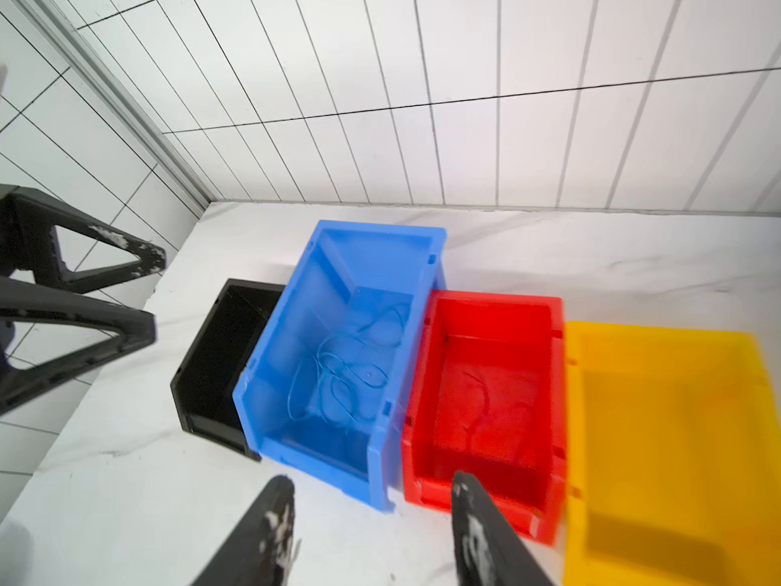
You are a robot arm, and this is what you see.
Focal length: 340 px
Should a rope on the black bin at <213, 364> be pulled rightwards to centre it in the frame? yes
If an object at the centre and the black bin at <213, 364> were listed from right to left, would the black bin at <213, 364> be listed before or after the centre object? after
